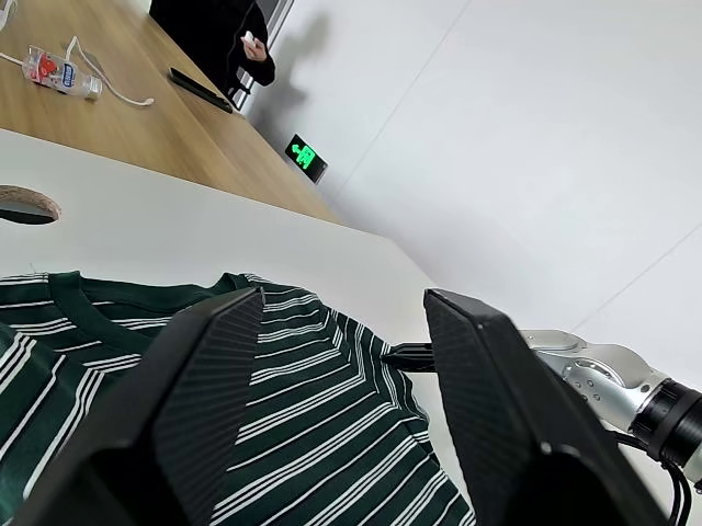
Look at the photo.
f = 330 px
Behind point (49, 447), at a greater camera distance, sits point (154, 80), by 20.3 inches.
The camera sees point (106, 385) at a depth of 7.4 inches.
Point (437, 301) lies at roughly 3.6 inches from the camera.
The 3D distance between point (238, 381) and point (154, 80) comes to 32.0 inches.
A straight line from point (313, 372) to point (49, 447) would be 7.4 inches long.
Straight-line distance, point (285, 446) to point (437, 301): 7.5 inches.
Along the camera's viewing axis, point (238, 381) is 3.3 inches out.
